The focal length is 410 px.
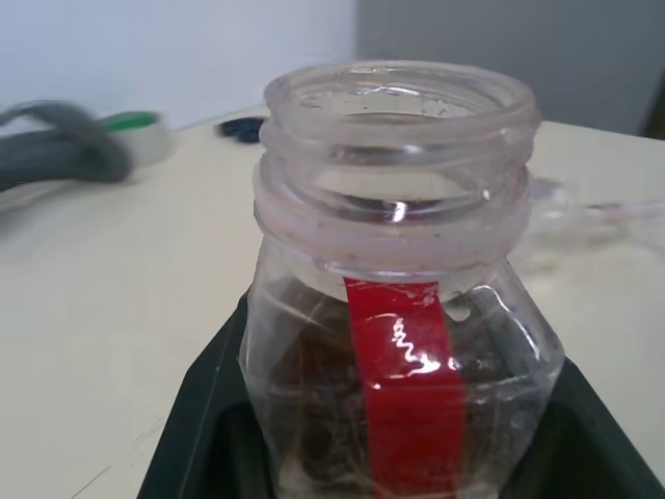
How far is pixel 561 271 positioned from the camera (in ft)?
0.914

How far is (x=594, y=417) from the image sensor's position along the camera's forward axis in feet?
0.203

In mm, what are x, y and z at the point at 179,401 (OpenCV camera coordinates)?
(-24, 23, 63)

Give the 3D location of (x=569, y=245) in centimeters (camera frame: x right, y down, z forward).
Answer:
(17.1, -0.5, 29.8)

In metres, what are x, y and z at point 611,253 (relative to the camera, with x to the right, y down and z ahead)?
(0.205, 0.000, 0.302)

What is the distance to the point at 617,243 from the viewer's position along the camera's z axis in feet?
1.018

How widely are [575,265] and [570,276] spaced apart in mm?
14

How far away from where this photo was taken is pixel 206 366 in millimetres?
68

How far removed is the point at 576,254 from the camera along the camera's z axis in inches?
11.63

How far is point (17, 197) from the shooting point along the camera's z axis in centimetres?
40.5

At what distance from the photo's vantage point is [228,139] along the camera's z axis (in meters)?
0.551

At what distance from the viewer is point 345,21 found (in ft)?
2.689

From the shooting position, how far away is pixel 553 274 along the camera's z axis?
273mm
